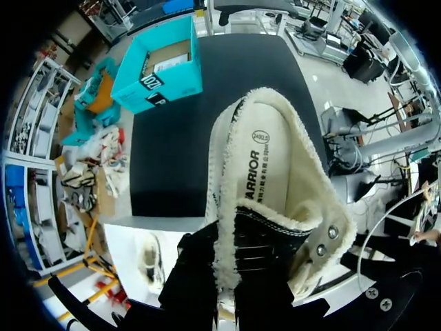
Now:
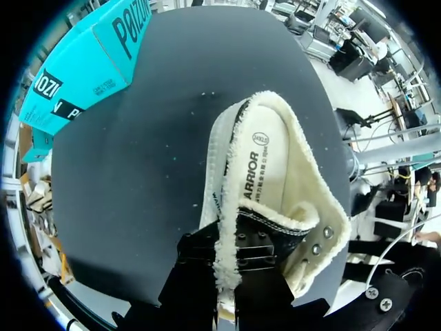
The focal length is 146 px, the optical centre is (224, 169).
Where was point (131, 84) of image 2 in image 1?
[204, 92]
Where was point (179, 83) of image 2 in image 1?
[231, 94]
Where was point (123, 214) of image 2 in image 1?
[202, 154]
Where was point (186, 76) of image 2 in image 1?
[234, 90]
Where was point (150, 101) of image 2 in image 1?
[217, 102]
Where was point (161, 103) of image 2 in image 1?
[224, 104]
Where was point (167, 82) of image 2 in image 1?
[225, 93]
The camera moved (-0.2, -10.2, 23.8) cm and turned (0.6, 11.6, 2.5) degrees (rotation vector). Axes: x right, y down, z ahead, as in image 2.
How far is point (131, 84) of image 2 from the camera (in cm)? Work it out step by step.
Same point in image 1: (204, 92)
Lens distortion: too large to triangulate
Depth by eye ≈ 19.4 cm
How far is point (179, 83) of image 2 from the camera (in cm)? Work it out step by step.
Same point in image 1: (231, 94)
Lens distortion: too large to triangulate
Depth by eye ≈ 20.6 cm
